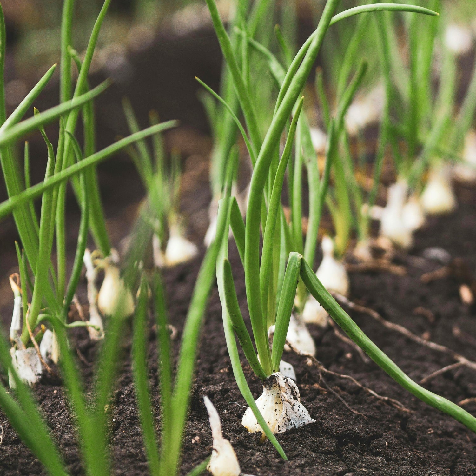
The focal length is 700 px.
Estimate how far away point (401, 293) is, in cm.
48.4
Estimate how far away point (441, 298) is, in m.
0.487
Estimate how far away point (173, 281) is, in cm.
49.3
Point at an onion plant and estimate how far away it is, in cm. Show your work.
Position in the image: (161, 196)
Endpoints: (128, 102), (178, 263)
Apparent size = √((178 − 128)² + (263 − 102)²) = 169 px
Real size ≈ 12.5 cm
Distance = focal length × real size / apparent size = 700 × 12.5 / 169 = 51.8 cm
